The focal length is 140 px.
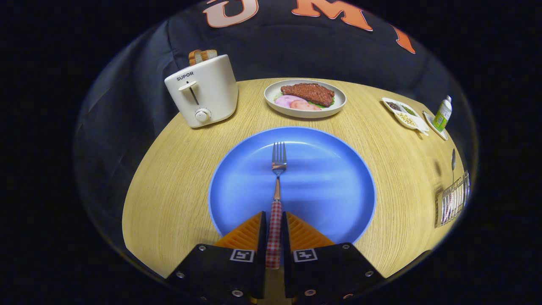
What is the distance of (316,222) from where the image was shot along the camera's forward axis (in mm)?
146

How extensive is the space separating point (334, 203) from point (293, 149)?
11.2 centimetres

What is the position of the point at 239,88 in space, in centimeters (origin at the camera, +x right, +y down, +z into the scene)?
(-12.7, -29.0, 43.4)

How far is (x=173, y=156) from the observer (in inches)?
9.69

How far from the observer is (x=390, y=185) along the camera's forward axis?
16.4 cm

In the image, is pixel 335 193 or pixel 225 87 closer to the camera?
pixel 335 193

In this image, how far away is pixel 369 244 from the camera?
0.386 feet

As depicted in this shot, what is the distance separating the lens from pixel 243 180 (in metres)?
0.190

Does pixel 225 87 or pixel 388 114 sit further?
pixel 388 114

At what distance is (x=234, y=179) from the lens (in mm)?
190

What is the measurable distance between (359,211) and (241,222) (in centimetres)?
14.8

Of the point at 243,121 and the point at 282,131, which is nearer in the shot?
the point at 282,131

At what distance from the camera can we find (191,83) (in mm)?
183

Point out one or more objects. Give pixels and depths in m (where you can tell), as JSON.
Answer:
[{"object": "blue plate", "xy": [330, 186], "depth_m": 0.173}, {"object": "fork", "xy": [277, 186], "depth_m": 0.176}, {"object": "toaster", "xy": [203, 91], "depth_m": 0.214}, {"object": "round wooden table", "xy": [169, 191], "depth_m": 0.193}, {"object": "spoon", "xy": [453, 163]}, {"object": "wire cutlery holder", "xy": [453, 201]}]

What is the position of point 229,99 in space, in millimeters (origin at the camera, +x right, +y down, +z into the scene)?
(-99, -146, 268)

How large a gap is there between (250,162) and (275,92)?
259 mm

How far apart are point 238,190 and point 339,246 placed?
0.489ft

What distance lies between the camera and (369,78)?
42.0 cm
